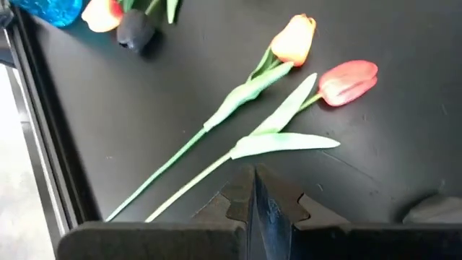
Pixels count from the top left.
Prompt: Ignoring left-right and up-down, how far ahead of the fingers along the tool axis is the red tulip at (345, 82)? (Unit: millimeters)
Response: 98 millimeters.

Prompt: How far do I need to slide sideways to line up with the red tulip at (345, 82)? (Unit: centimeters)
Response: 8.2 centimeters right.

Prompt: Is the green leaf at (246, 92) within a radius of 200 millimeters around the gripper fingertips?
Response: Yes.

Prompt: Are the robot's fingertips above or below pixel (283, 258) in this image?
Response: Above.

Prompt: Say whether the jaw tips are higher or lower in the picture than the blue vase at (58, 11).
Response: Lower.

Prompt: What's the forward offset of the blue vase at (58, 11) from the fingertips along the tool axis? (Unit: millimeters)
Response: 230 millimeters.

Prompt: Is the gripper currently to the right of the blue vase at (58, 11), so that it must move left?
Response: Yes.

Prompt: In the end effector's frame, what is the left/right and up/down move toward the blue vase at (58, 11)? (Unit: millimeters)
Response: 232 millimeters left, then 99 millimeters up.

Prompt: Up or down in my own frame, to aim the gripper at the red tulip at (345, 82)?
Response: Up.

